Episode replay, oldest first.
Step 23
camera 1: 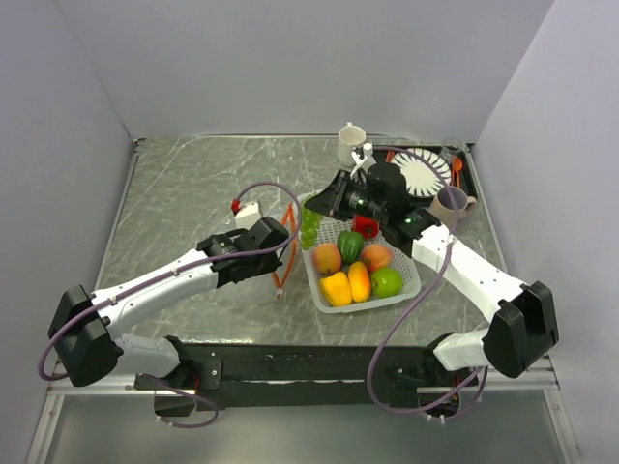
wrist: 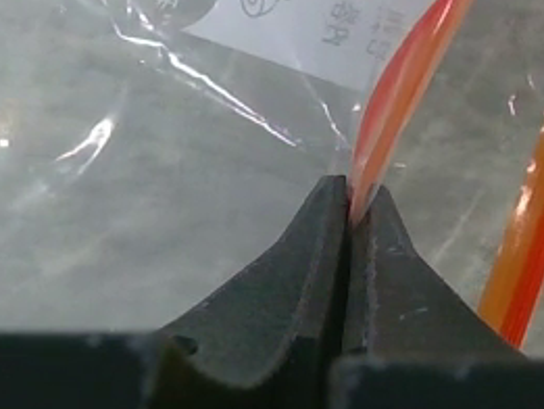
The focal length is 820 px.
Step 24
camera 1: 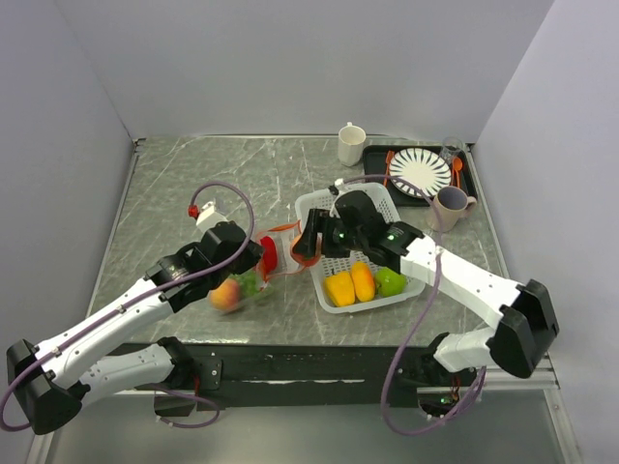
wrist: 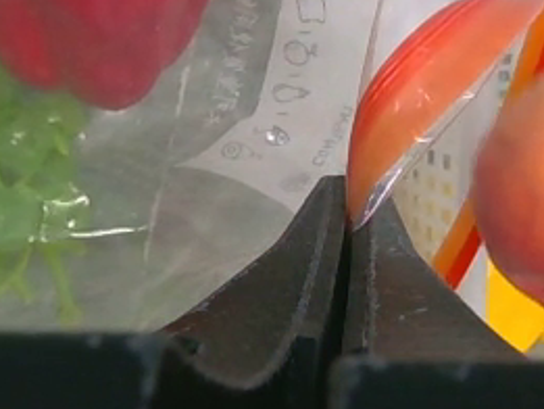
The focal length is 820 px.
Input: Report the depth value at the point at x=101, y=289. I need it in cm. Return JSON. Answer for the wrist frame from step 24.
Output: {"result_cm": 31.6}
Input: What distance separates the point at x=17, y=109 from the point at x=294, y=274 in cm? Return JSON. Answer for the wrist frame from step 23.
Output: {"result_cm": 18.3}
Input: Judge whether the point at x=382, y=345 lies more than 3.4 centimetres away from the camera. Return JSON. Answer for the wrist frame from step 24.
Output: {"result": true}
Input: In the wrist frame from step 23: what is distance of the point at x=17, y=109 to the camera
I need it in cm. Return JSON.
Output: {"result_cm": 26.1}
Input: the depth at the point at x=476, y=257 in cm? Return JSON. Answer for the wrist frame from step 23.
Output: {"result_cm": 29.9}
